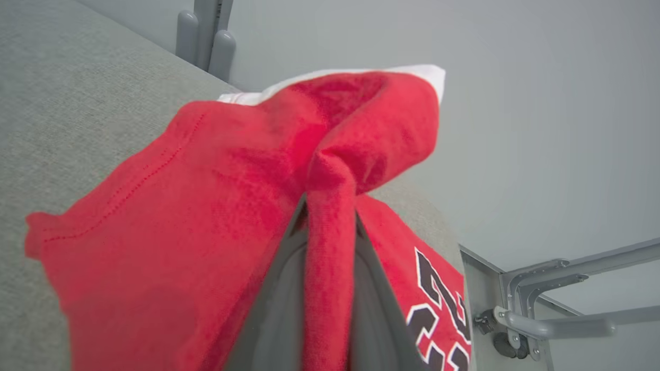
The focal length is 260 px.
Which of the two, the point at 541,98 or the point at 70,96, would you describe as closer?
the point at 70,96

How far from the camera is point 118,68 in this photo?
0.633 feet

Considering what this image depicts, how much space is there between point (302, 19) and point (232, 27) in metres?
0.134

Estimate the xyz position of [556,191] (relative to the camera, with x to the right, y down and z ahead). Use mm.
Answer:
(536, 14, 601)

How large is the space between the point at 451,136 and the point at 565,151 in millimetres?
230

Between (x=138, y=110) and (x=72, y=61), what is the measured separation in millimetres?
58

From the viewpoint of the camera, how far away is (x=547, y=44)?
384mm

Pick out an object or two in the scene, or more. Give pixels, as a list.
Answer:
- printed cloth [440, 308]

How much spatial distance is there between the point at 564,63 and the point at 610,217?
1.492ft

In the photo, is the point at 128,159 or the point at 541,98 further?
the point at 541,98

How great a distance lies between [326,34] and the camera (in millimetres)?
435

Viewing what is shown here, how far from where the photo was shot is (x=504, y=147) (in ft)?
1.761

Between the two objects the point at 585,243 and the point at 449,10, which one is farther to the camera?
the point at 585,243

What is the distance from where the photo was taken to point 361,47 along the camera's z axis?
1.448ft

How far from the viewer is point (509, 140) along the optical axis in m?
0.523

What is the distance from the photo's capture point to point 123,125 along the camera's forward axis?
0.170 meters

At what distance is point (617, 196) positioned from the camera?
1.834ft

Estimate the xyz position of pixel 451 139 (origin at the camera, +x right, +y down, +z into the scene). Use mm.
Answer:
(259, -99, 550)
